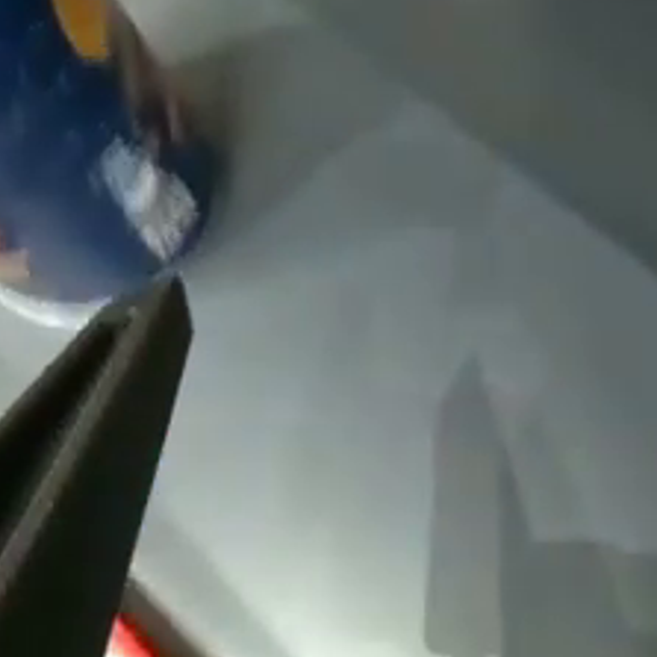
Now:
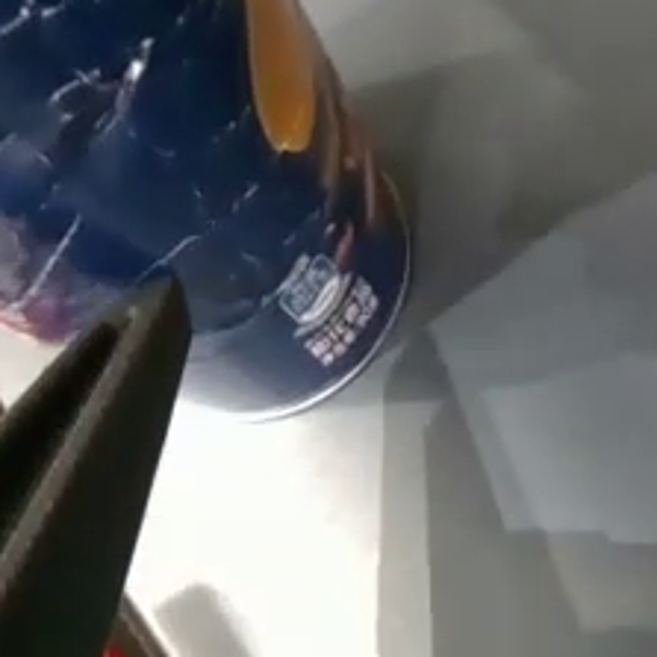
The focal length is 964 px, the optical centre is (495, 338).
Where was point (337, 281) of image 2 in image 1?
[153, 172]
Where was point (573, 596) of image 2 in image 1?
[373, 403]
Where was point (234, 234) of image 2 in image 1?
[58, 113]
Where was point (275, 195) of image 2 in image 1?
[86, 90]
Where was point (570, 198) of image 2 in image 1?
[345, 122]
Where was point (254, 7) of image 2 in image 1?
out of view
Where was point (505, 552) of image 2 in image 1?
[318, 380]
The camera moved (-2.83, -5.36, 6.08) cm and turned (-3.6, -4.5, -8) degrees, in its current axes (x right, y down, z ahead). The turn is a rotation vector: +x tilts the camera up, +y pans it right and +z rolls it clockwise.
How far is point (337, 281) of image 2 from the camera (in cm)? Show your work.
In image 1: (153, 172)
Lens distortion: small
Without the rotation = (153, 172) rotated by (3.6, 4.5, 8) degrees = (262, 73)
Disparity in y = 73 - 281 = -208 px
Pixels from centre = 73 - 338 = -265 px
Depth = (focal length · move down - pixels from centre · move ahead) / disparity = (964 · (-5.36) - (-265) · 6.08) / (-208) = (-5167.04 - (-1611.2)) / (-208) = -3555.84 / (-208) = 17.1 cm
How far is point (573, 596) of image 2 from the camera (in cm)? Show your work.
In image 1: (373, 403)
Lens distortion: small
Without the rotation = (373, 403) rotated by (3.6, 4.5, 8) degrees = (446, 330)
Disparity in y = 330 - 596 = -266 px
Pixels from centre = 330 - 338 = -8 px
Depth = (focal length · move down - pixels from centre · move ahead) / disparity = (964 · (-5.36) - (-8) · 6.08) / (-266) = (-5167.04 - (-48.64)) / (-266) = -5118.4 / (-266) = 19.2 cm
